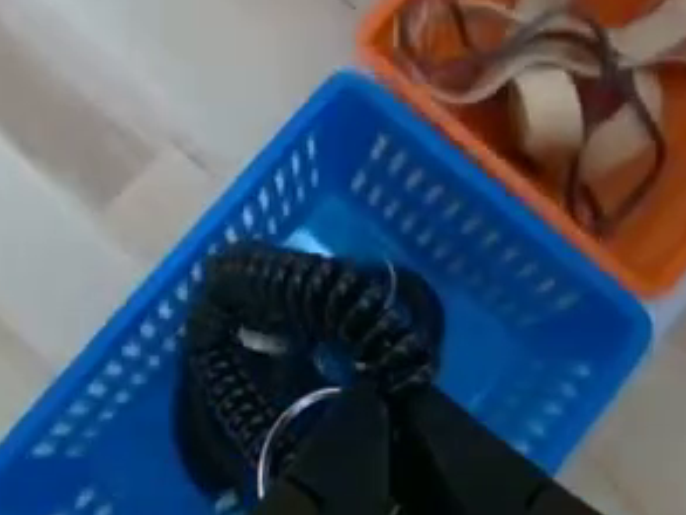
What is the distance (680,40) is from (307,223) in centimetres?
13.6

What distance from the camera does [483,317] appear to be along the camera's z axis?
256mm

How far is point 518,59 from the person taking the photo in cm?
23.5

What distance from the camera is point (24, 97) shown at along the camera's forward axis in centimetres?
25.6

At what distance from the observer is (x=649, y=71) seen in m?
0.262

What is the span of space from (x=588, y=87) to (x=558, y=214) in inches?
2.18

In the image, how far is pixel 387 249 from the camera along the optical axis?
0.257 meters

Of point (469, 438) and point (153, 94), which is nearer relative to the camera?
point (469, 438)

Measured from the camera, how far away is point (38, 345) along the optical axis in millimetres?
243

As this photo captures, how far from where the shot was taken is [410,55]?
0.728 ft

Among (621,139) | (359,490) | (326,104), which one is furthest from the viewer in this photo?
(621,139)

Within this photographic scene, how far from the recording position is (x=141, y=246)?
0.252 m

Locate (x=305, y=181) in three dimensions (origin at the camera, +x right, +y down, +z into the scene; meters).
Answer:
(-0.012, -0.023, 0.235)

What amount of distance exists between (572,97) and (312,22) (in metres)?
0.097

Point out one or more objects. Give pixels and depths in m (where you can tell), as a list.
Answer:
- small silver ring (291,441)
- blue basket (125,436): 0.238 m
- black coiled ring clip (275,331)

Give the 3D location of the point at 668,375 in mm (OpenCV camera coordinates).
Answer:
(113, 41, 266)

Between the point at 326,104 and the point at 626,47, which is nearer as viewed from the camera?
the point at 326,104
